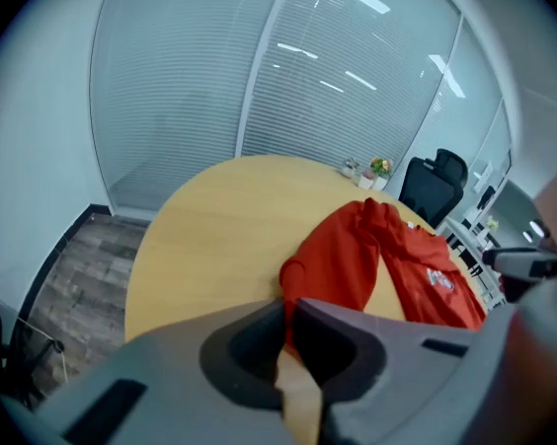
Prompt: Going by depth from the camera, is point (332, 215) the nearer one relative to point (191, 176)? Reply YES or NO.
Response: YES.

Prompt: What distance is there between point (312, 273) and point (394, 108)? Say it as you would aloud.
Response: One hundred ten centimetres.

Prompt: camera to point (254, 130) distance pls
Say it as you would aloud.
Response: Seventy-three centimetres.

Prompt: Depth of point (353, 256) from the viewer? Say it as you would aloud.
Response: Twenty centimetres.

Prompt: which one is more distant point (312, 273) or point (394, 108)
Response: Point (394, 108).

